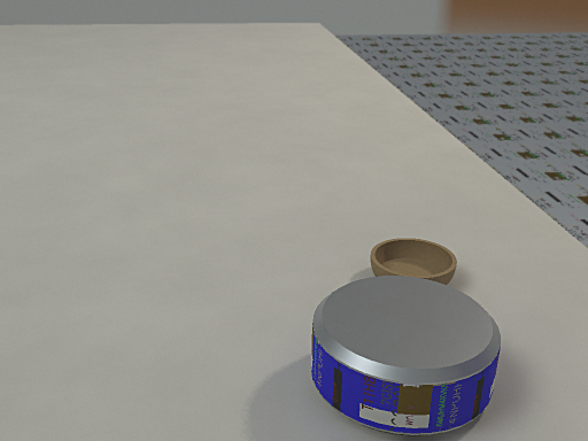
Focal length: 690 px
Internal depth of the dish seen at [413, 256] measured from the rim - 1.1 centimeters
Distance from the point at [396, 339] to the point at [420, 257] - 14.2 centimeters
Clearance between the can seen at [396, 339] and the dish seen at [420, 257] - 3.2 centimeters
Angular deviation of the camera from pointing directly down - 65°
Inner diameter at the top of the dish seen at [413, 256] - 4.6 centimeters
